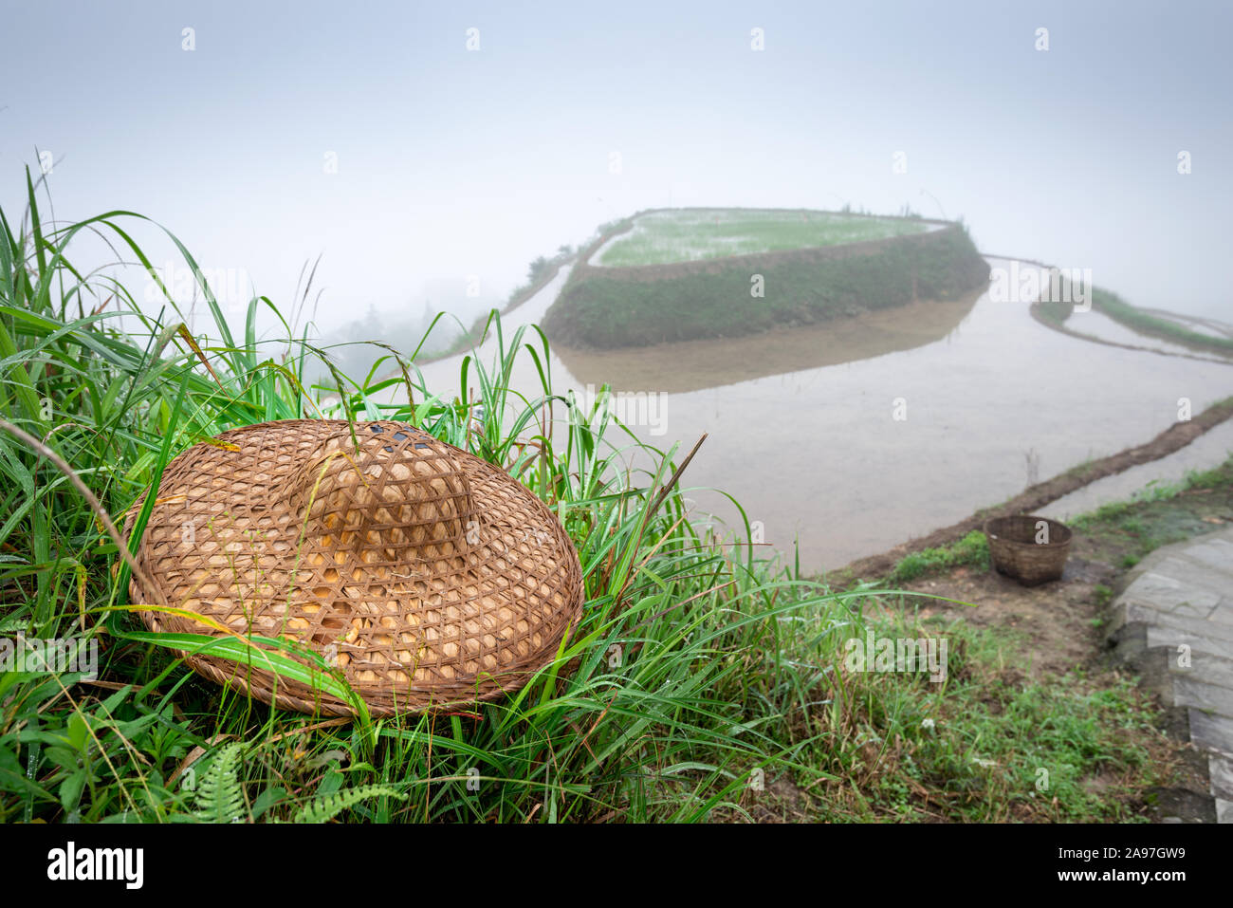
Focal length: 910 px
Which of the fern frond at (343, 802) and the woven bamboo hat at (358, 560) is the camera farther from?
woven bamboo hat
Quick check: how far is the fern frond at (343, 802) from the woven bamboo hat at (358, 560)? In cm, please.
28
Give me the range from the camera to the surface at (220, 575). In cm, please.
92
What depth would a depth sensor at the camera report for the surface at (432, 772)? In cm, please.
97
